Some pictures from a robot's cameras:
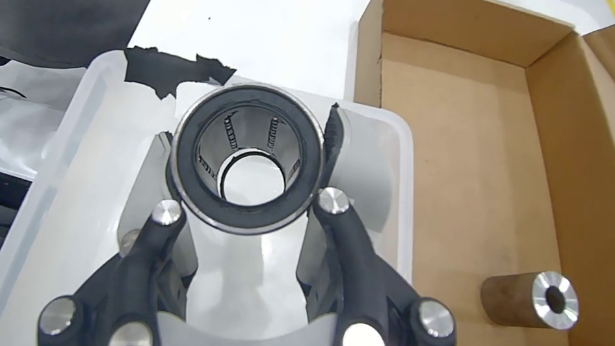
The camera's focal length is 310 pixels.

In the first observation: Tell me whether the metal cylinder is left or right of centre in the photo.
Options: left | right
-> right
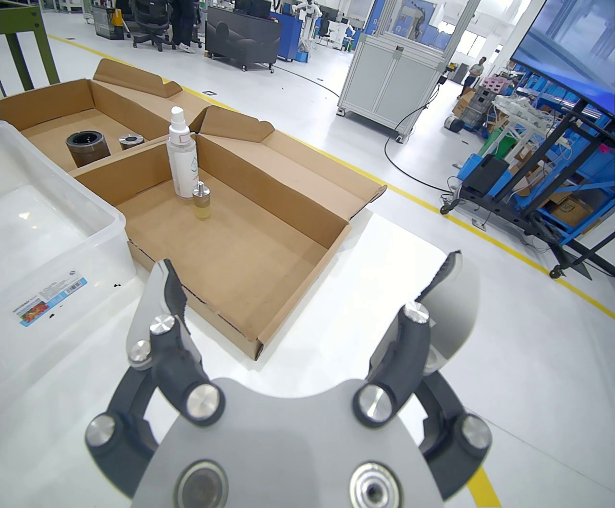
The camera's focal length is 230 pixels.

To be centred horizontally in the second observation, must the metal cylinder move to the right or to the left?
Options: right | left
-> right
